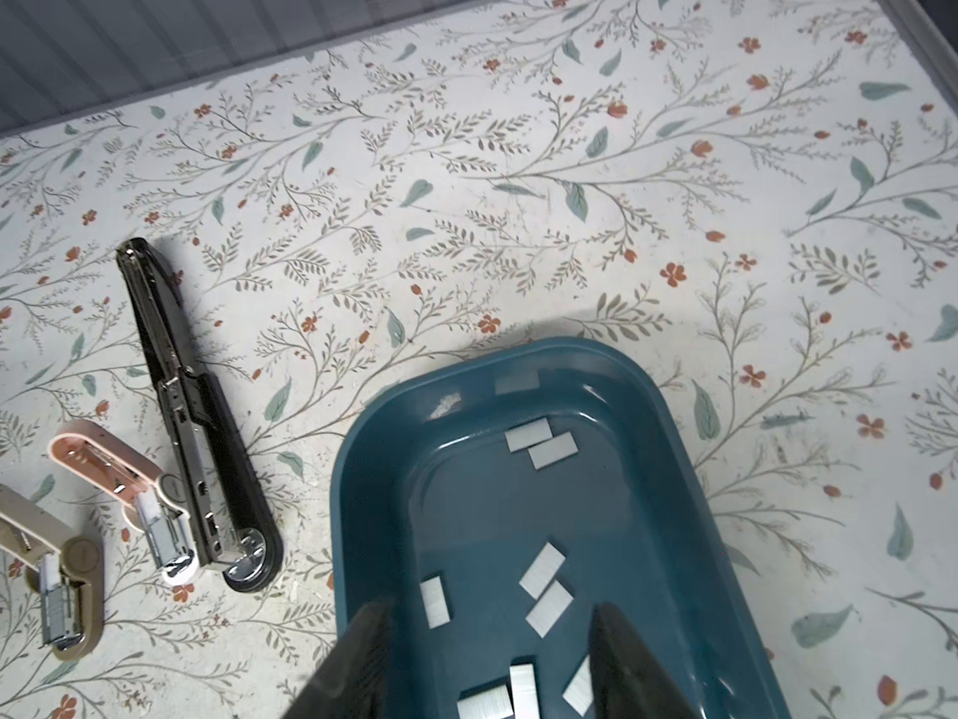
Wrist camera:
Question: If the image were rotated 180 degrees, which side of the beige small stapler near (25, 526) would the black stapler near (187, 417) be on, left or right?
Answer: Left

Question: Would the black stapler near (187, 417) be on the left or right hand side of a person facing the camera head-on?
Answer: Right

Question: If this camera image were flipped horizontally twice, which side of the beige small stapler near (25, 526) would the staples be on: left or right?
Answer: Right

